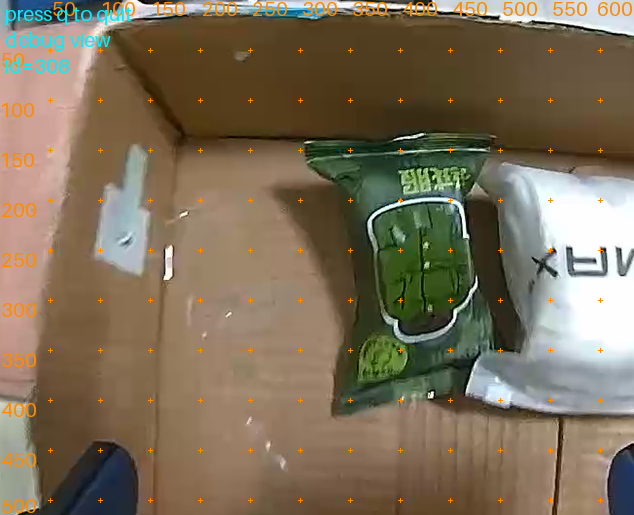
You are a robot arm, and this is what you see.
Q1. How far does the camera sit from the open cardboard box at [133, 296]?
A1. About 0.257 m

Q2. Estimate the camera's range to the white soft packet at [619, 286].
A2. About 0.221 m

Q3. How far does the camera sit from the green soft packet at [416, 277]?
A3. About 0.241 m

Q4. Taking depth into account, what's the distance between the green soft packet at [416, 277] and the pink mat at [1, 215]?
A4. About 0.237 m

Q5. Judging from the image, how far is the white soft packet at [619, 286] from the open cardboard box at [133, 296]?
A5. About 0.208 m

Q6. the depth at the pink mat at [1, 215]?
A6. About 0.311 m

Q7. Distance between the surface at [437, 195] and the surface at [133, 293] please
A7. About 0.138 m

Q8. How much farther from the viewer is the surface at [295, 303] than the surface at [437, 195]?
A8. About 0.049 m

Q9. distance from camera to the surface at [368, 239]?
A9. About 0.242 m

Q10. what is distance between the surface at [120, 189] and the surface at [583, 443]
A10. About 0.248 m

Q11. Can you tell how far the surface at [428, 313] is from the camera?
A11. About 0.245 m

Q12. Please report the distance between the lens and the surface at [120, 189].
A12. About 0.238 m

